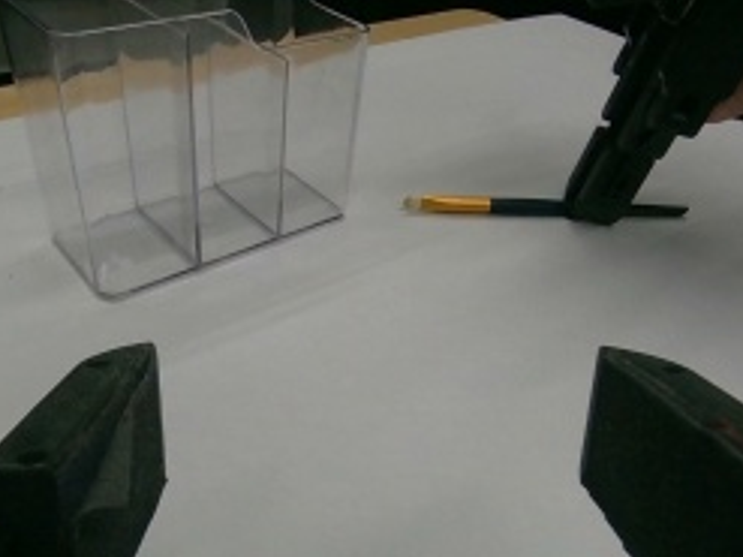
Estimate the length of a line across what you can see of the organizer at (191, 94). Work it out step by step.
True size: about 12.9 cm
Edge pixels: (34, 147), (350, 147)
Size in the image = 350 - 34 = 316 px
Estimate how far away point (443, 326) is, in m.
0.265
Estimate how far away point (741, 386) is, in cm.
25.2
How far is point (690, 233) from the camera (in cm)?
33.6
